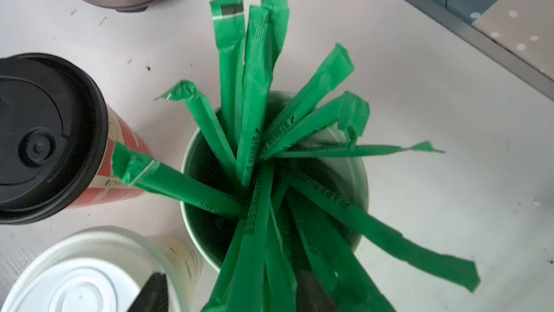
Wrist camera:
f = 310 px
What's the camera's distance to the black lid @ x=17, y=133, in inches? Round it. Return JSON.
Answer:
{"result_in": 6}
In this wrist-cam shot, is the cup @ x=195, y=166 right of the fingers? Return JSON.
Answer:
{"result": false}
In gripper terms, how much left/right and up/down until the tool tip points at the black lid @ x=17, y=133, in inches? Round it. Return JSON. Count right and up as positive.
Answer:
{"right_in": -4, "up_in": 0}
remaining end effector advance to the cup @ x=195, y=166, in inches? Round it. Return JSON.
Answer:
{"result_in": 4}
